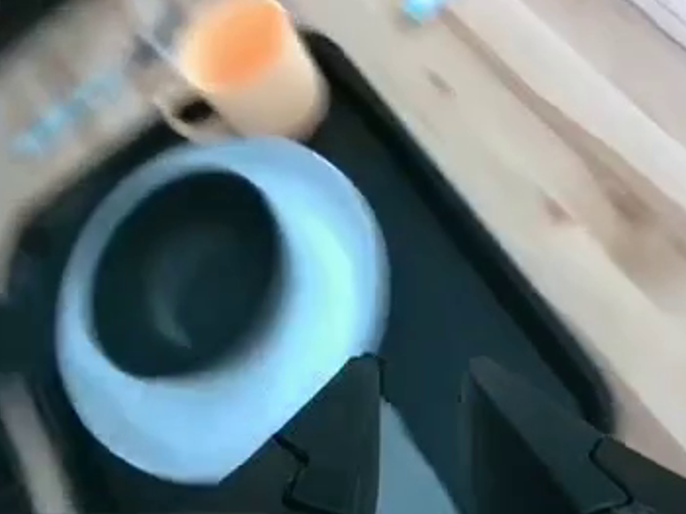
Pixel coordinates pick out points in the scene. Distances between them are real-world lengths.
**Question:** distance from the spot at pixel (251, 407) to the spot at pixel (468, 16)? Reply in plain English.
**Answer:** A string stretched from the spot at pixel (251, 407) to the spot at pixel (468, 16) would measure 34.9 cm.

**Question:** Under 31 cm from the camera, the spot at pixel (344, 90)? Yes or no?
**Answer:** No

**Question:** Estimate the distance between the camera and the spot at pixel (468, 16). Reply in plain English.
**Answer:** The scene depth at the spot at pixel (468, 16) is 51.7 cm.

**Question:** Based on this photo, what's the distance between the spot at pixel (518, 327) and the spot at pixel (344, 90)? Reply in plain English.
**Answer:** The estimated distance from the spot at pixel (344, 90) to the spot at pixel (518, 327) is 24.1 cm.

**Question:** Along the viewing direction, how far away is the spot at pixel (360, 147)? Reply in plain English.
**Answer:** Seen from the camera, the spot at pixel (360, 147) lies at a depth of 50.2 cm.

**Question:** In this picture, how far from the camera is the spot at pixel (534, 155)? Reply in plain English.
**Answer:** Measured from the camera, the spot at pixel (534, 155) is 45.5 cm away.

